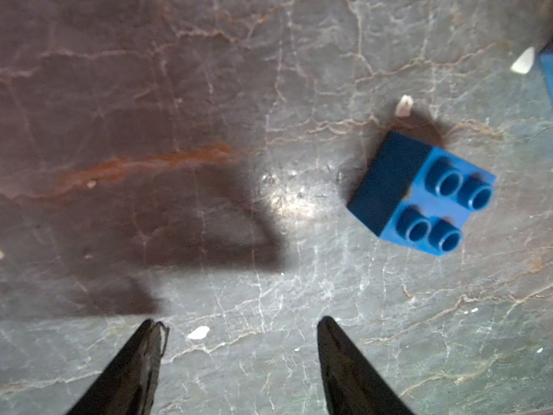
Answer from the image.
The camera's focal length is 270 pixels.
Q: Move the jaws to point at the brick located at (421,192): how far each way? A rough figure will do. Say it as you would aloud.
A: right six centimetres, up five centimetres
Q: what's the forward distance to the brick located at (421,192) from the fingertips along the gripper's axis
A rough figure will do. Say it as you would aloud.
A: one centimetre
